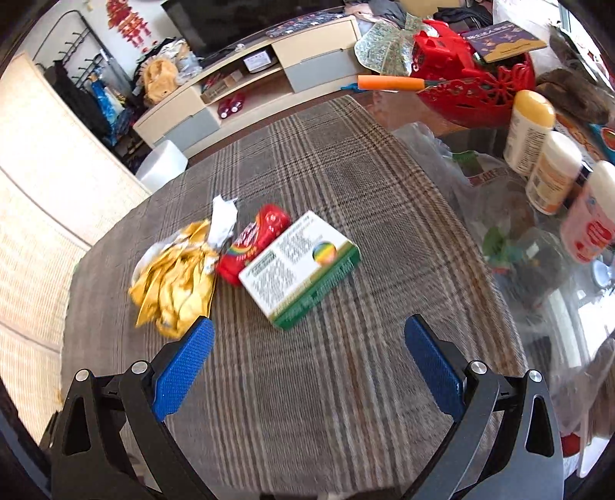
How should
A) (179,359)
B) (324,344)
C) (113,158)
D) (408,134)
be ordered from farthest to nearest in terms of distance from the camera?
(113,158) → (408,134) → (324,344) → (179,359)

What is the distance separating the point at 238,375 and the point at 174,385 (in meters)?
0.15

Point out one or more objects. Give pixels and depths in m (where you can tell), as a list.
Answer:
- white-and-green carton [302,269]: 0.200 m
- red basket [481,92]
- red candy tube [254,244]: 0.235 m
- clear plastic bag [457,165]
- crumpled gold wrapper [175,281]: 0.210 m

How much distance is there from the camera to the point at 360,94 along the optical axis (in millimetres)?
1101

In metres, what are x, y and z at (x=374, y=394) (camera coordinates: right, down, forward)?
(0.052, 0.109, 0.154)

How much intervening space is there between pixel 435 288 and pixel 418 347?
0.344 feet

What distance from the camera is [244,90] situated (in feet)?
4.38

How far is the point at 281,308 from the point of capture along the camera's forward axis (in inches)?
7.53

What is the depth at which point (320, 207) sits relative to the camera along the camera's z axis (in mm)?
259

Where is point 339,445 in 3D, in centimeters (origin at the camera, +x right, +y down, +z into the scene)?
(2.6, 15.2, 14.1)

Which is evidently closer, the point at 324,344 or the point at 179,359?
the point at 179,359

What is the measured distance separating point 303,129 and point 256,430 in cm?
41.2

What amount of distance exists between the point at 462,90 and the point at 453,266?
201mm

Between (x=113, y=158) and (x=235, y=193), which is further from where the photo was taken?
(x=113, y=158)

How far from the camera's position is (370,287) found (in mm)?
197

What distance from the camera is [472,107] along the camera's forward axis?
0.19 meters

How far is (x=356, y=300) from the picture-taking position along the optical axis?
19.6cm

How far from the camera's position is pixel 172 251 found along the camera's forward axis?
209mm
